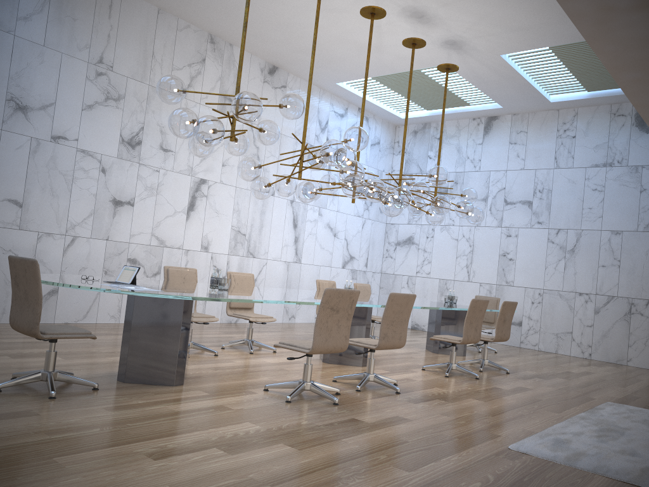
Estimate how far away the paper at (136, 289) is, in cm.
438.5
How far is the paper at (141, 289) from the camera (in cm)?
438.5
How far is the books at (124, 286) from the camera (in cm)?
451.7
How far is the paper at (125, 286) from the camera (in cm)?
452.6
